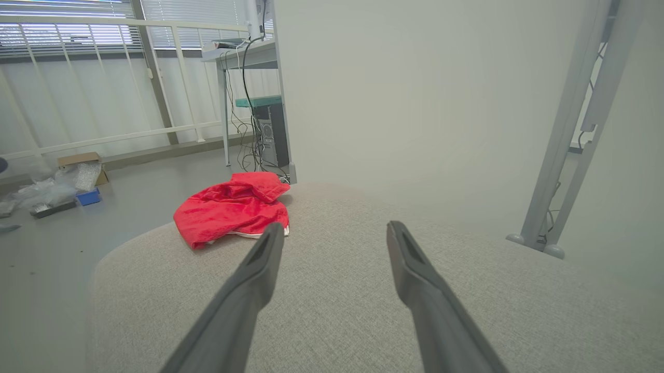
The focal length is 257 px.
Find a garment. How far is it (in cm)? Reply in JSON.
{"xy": [233, 210], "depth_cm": 42.2}
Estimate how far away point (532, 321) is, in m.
0.228
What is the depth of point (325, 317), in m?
0.245
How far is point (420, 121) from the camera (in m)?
0.689
